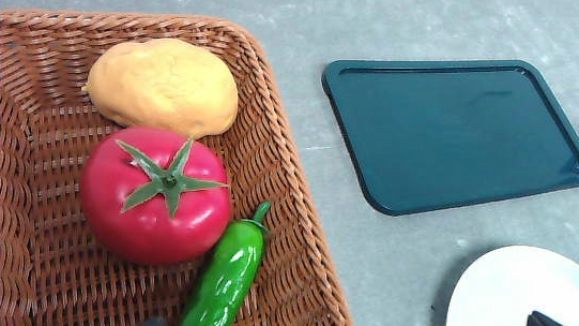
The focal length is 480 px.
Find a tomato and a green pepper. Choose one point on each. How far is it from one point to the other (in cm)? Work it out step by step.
Tomato: pixel (130, 194), depth ≈ 26.4 cm
Green pepper: pixel (219, 291), depth ≈ 29.1 cm
Gap across the image ≈ 7.0 cm
Depth gap = 29.1 - 26.4 = 2.7 cm
Straight-line distance = √(gap across the image² + depth gap²) = √(7.0² + 2.7²) = 7.5 cm
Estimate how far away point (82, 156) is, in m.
0.34
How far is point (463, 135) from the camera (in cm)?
48.6
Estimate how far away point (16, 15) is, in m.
0.31
